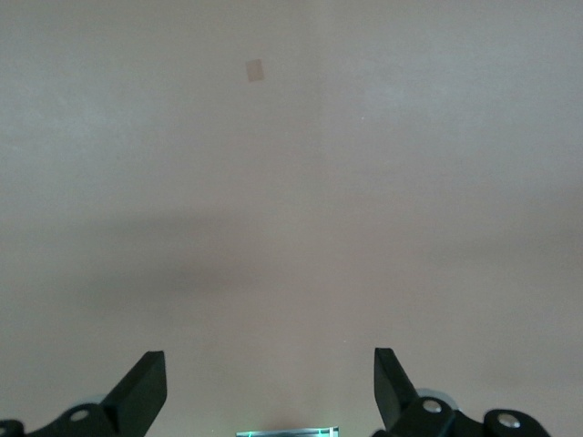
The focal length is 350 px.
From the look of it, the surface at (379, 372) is 6 inches from the camera.
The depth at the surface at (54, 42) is 20 inches.
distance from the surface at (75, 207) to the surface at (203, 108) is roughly 10 inches
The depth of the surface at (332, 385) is 26 inches.
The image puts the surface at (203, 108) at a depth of 21 inches.
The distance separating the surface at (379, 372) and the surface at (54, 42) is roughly 25 inches.
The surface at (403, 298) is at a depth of 24 inches.
